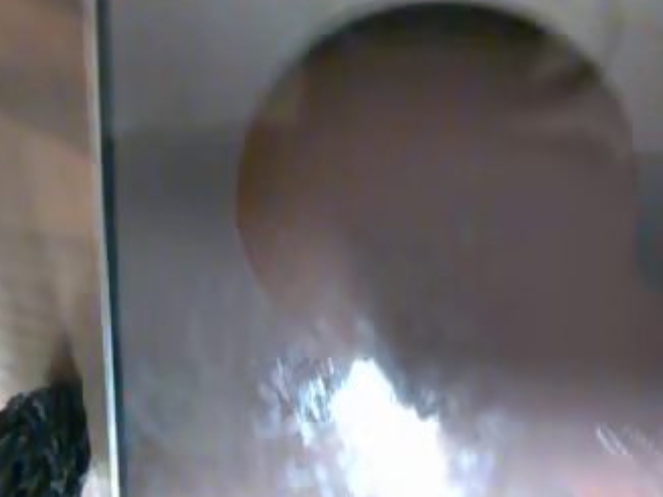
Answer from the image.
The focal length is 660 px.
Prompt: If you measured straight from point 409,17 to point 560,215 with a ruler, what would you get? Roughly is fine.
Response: 3 centimetres

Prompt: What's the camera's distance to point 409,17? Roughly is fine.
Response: 7 centimetres

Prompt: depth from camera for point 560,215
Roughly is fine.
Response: 8 centimetres

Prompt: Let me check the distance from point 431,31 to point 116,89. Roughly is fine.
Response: 4 centimetres

